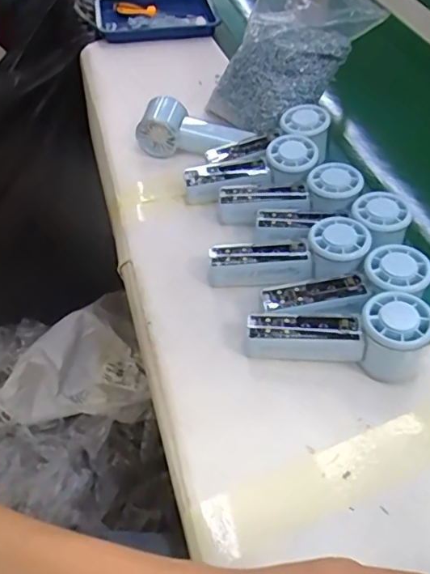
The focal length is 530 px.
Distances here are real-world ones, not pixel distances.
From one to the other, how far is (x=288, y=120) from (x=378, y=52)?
1.491 feet

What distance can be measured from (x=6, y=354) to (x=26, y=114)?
0.563 metres

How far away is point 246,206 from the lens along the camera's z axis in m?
0.568

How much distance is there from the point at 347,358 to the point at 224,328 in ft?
0.377

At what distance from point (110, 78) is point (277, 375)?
56.0cm

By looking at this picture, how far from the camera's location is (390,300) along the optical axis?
441 millimetres

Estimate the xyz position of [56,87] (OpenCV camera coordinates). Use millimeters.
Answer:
(-267, -336, 894)

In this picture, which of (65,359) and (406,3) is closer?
(406,3)

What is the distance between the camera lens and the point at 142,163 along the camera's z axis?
65.9cm

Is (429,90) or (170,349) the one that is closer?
(170,349)

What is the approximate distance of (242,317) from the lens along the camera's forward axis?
499mm

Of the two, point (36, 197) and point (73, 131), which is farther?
point (36, 197)

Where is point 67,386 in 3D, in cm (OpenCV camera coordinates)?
(-33.0, 22.2, 118.9)

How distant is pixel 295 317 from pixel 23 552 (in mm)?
266

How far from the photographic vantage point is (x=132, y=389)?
121.5cm

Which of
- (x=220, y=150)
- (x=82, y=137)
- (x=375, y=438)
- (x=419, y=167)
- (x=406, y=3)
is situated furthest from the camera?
(x=419, y=167)

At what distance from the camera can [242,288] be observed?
1.684ft

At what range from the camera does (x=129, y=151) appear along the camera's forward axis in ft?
2.191

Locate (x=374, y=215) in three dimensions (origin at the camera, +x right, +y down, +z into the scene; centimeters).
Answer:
(15.1, -6.7, 50.8)

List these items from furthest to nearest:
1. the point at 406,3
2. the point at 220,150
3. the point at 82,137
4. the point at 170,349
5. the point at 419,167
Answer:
the point at 419,167
the point at 406,3
the point at 82,137
the point at 220,150
the point at 170,349

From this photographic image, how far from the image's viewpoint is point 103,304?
49.26 inches

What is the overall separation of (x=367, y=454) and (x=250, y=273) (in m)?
0.189

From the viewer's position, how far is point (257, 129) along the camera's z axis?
2.139 feet
